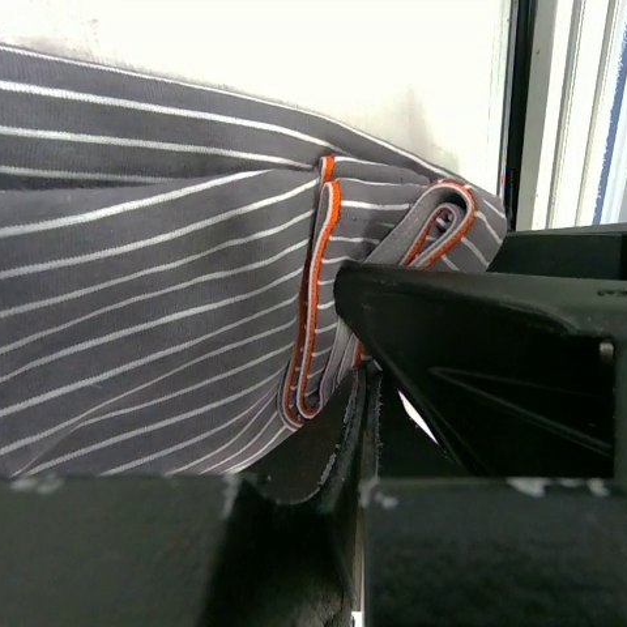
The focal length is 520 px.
> Is the striped cloth seen at x=167, y=225 less than 10cm away from the gripper tips or not? Reply YES or NO.
YES
